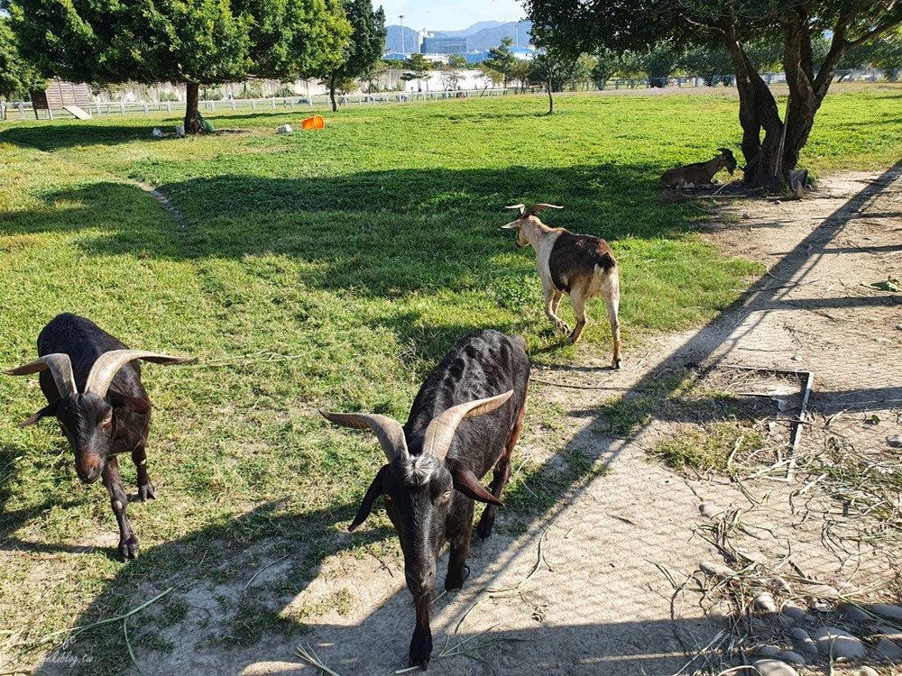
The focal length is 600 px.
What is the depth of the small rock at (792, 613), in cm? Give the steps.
Edges: (782, 606), (805, 617)
Real span ≈ 14.9 cm
Span in pixels = √((805 − 782)² + (617 − 606)²) = 25 px
Distance from the camera = focal length × real span / span in pixels = 600 × 14.9 / 25 = 357.6 cm
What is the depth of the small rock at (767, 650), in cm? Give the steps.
Edges: (754, 649), (781, 652)
Real span ≈ 14.5 cm
Span in pixels = √((781 − 754)² + (652 − 649)²) = 27 px
Distance from the camera = focal length × real span / span in pixels = 600 × 14.5 / 27 = 322.2 cm
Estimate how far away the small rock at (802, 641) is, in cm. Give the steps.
Edges: (793, 627), (813, 655)
Real span ≈ 18.6 cm
Span in pixels = √((813 − 793)² + (655 − 627)²) = 34 px
Distance from the camera = focal length × real span / span in pixels = 600 × 18.6 / 34 = 328.2 cm
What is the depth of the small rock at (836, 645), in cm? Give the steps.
Edges: (816, 630), (865, 657)
Real span ≈ 29.6 cm
Span in pixels = √((865 − 816)² + (657 − 630)²) = 56 px
Distance from the camera = focal length × real span / span in pixels = 600 × 29.6 / 56 = 317.1 cm
